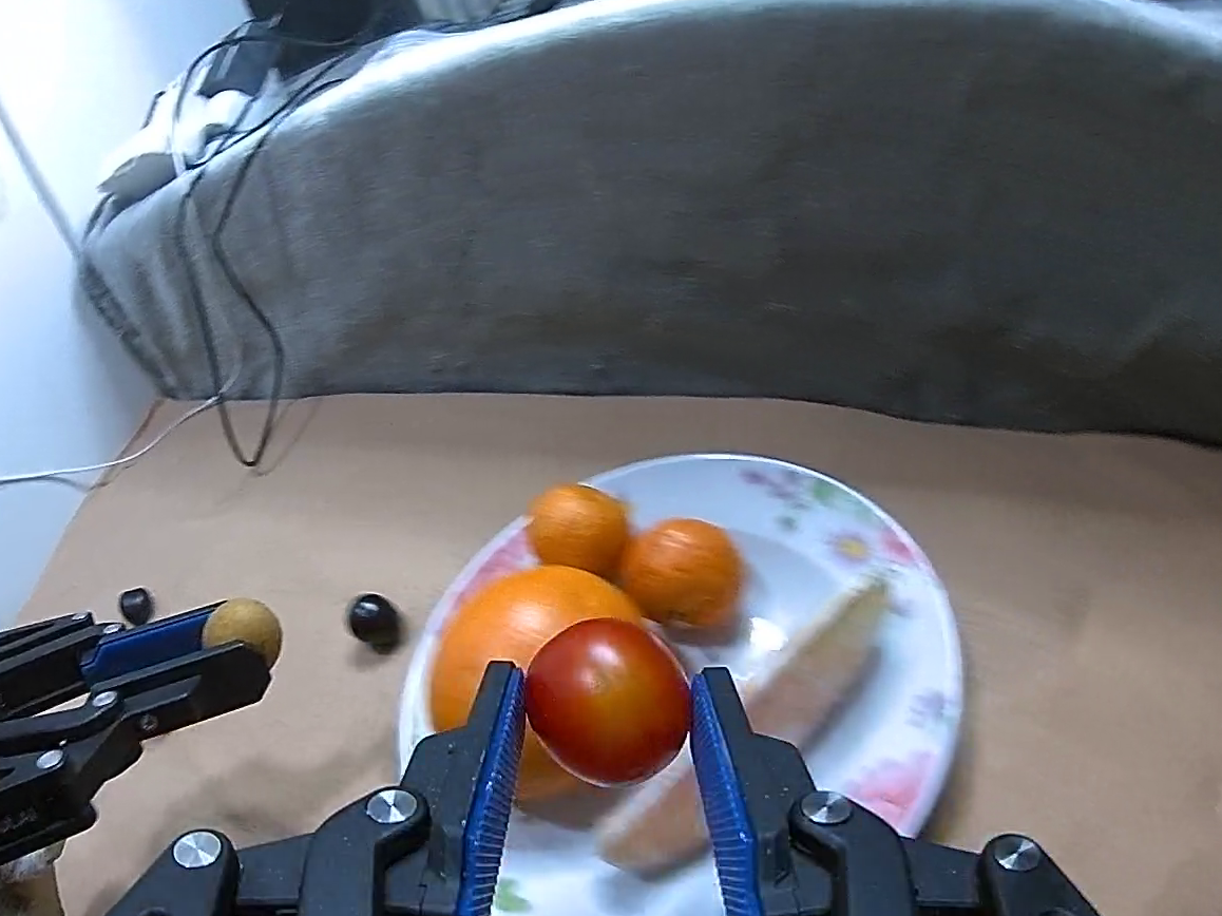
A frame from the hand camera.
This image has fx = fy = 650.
If your eyes travel down the frame, which of the red tomato at (603,689) or the pale fruit wedge is the final one they meet?

the pale fruit wedge

Suppose the picture is drawn on a screen starting at its top row. Which shows up first, the pale fruit wedge or the red tomato at (603,689)?

the red tomato

